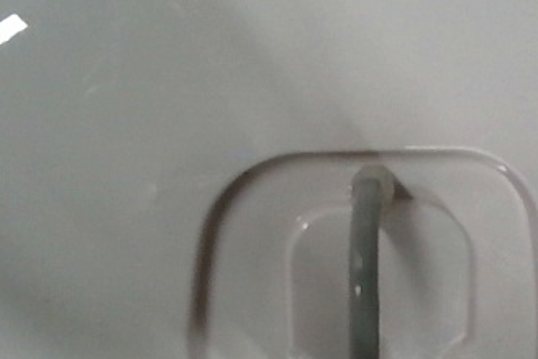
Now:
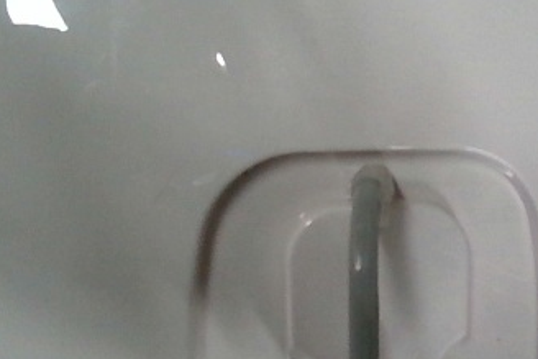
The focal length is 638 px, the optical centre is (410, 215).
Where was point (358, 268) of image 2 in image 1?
moved
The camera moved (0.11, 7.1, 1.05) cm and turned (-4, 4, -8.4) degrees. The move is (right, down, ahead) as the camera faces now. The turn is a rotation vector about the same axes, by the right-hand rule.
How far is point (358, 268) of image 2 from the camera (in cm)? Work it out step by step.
In image 1: it moved, so can't triangulate
Depth by eye ≈ 14.7 cm
